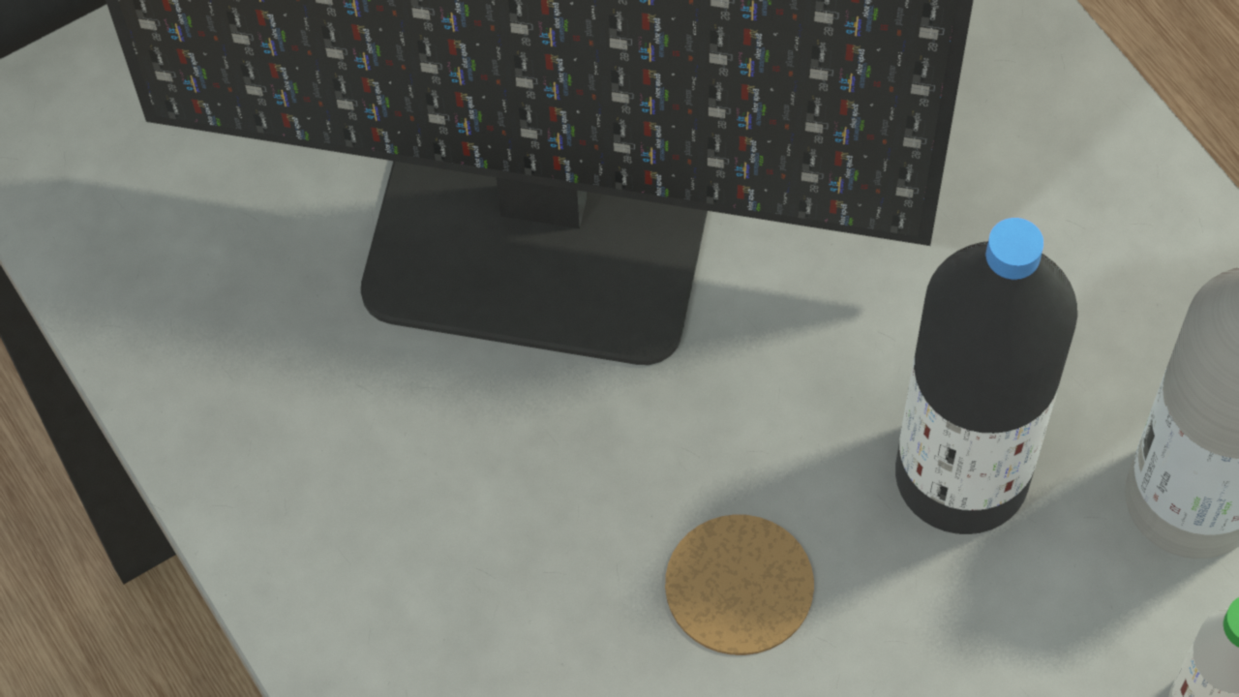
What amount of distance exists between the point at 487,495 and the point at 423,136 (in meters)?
0.236

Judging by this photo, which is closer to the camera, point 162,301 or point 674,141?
point 674,141

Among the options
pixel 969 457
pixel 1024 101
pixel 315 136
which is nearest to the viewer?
pixel 969 457

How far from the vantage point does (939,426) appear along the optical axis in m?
1.629

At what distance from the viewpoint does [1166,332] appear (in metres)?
1.812

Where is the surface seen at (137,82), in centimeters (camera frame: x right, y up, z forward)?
(-31.3, 17.3, 176.3)

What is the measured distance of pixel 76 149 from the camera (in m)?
1.892

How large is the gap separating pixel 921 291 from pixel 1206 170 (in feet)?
0.723

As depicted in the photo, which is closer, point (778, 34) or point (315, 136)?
point (778, 34)

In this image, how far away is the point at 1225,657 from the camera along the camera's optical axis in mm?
1582

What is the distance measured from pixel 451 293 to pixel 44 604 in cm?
107.2

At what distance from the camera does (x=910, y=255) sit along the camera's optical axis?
184.2 centimetres

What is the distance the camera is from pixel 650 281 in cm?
182.5

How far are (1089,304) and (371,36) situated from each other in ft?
1.711

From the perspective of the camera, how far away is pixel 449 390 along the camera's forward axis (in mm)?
1803

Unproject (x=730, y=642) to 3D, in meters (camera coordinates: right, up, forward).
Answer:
(0.070, -0.186, 1.715)

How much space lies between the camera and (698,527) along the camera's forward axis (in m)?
1.751
